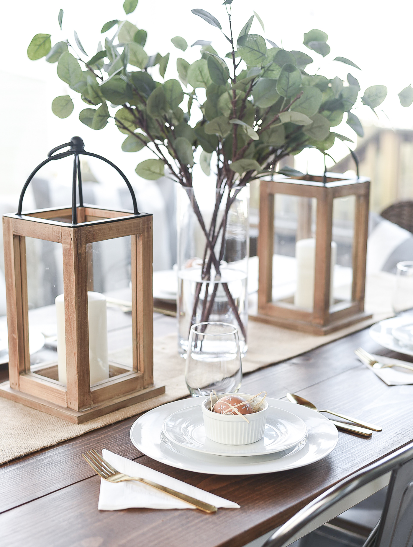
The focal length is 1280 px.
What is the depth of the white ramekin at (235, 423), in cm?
176.0
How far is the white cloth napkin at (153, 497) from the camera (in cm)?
168.3
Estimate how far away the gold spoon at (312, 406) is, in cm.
194.5
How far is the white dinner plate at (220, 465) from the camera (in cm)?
175.5
